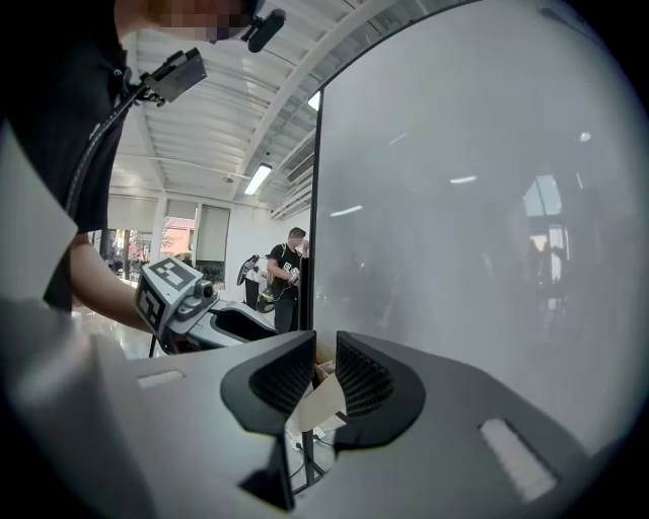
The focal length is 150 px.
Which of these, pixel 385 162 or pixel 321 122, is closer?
pixel 385 162

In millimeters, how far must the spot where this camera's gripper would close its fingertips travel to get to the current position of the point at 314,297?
208

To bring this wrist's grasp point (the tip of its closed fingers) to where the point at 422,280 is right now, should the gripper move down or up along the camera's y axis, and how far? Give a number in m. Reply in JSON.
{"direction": "up", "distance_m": 0.027}

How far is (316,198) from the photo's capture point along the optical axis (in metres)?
0.325

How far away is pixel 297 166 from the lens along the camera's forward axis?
86.29 inches

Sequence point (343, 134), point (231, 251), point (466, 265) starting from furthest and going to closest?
point (231, 251) → point (343, 134) → point (466, 265)

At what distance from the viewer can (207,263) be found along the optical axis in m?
3.351

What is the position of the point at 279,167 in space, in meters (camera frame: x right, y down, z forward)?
(-0.712, -1.388, 2.104)

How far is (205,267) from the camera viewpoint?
331.1 cm

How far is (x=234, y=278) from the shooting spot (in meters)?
3.685

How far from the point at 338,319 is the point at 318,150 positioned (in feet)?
1.252

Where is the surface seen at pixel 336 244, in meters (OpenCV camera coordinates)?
(0.019, -0.024, 0.276)

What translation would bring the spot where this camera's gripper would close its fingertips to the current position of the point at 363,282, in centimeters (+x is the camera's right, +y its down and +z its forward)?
(6.5, -1.6, 12.2)

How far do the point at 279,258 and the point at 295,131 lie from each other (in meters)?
1.658

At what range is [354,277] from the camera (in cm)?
24.3

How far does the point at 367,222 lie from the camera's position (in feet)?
0.746

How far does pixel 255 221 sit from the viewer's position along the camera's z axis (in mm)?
3941

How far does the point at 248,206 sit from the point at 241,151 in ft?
6.717

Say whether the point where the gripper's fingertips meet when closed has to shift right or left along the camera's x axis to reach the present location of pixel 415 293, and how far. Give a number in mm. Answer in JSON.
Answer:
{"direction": "right", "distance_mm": 116}

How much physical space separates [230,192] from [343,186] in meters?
4.026

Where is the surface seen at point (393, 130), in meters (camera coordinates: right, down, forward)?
(0.106, -0.199, 0.186)

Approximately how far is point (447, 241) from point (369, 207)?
0.122 meters

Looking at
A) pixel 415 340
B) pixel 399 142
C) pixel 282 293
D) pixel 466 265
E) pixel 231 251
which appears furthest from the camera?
pixel 231 251

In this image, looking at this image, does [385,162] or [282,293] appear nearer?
[385,162]

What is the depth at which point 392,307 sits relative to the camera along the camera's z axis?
19.0 cm

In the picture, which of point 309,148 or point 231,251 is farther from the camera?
point 231,251
